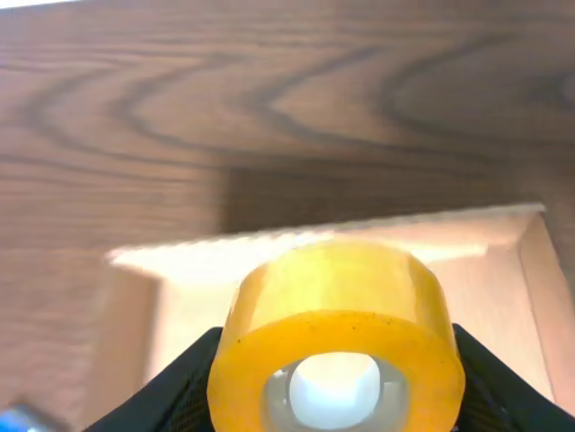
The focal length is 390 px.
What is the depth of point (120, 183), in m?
0.300
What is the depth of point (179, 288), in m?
0.283
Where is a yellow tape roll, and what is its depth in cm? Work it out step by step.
Position in the image: (346, 298)
Opposite edges: (222, 336), (453, 336)
Span in pixels = 453 - 222 = 231 px
True span ~ 4.2 cm
Distance from the camera = focal length * true span / span in pixels = 390 * 4.2 / 231 = 7.1 cm
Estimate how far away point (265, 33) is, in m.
0.294
